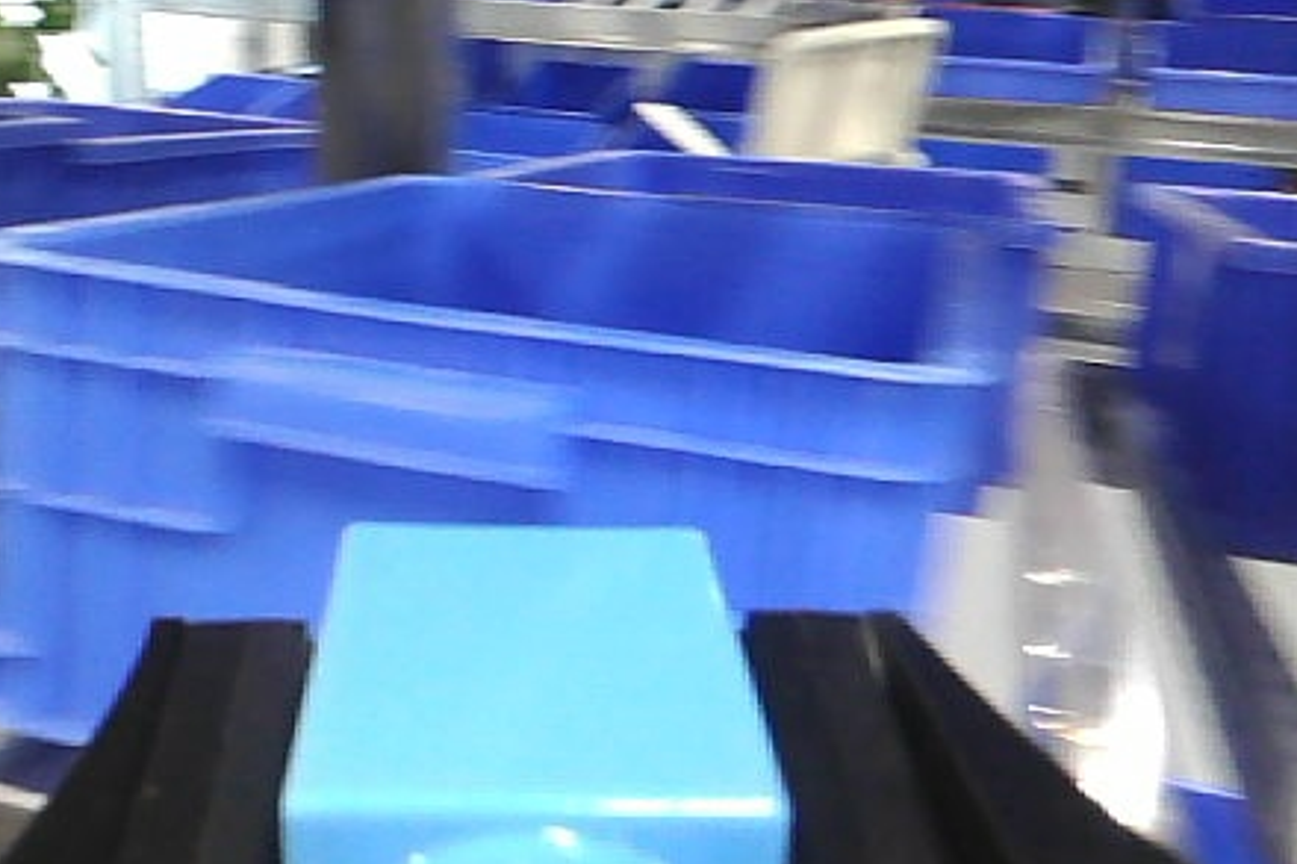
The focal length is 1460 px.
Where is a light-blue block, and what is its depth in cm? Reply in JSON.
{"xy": [535, 803], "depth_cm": 9.4}
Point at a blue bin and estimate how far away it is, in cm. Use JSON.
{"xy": [234, 381], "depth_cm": 42.7}
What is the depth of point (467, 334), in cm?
41.7
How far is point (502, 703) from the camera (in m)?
0.103
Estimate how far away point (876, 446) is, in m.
0.397
